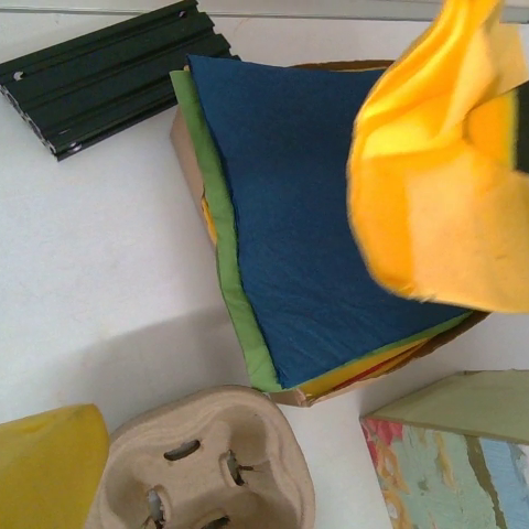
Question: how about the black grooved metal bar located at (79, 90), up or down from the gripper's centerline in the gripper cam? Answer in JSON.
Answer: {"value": "up"}

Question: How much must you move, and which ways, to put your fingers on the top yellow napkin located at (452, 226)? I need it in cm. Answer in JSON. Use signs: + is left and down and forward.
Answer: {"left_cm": -5.8, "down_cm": -0.4, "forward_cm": 11.0}

